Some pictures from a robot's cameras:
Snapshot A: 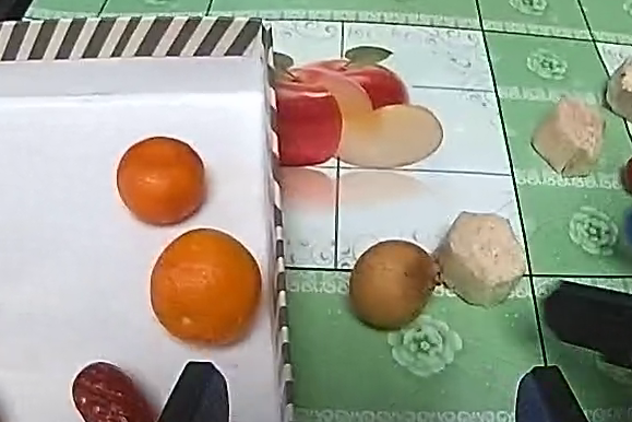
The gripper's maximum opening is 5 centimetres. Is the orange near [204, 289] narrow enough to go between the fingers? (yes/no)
Yes.
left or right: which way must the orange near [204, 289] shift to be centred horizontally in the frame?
right
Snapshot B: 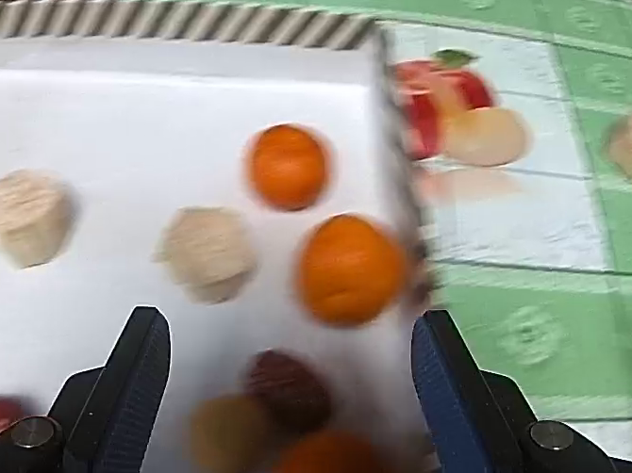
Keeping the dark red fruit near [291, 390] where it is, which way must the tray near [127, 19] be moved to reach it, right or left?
right
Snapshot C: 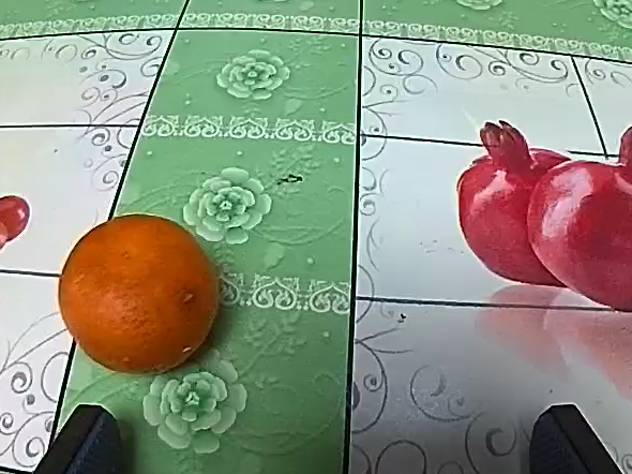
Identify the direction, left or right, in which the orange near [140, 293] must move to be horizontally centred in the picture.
right
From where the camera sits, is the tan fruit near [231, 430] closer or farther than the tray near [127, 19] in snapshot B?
closer
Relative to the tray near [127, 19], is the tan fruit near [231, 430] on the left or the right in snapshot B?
right
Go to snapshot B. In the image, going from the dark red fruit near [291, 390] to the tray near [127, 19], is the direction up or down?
up
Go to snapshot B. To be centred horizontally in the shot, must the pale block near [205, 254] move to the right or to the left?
right
